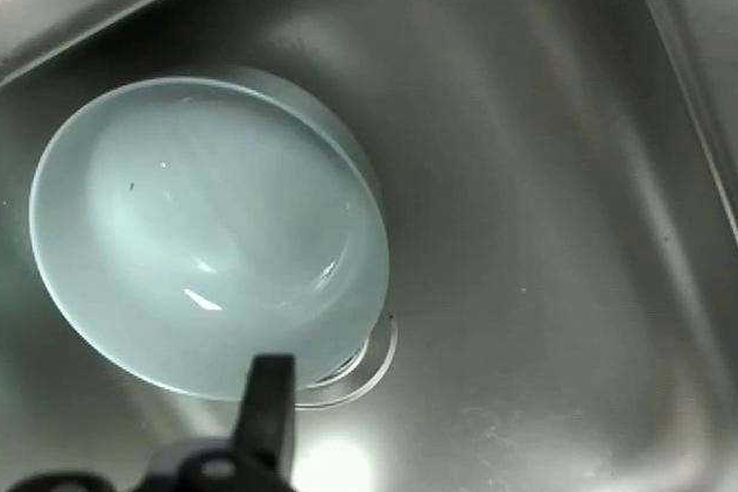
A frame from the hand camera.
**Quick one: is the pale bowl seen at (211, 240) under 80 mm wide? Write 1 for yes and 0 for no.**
0

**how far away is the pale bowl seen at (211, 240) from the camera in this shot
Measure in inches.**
Looks like 18.8 in.

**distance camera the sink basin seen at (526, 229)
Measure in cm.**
45.9 cm from the camera.

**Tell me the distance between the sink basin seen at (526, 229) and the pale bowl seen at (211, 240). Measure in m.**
Straight line: 0.173 m.

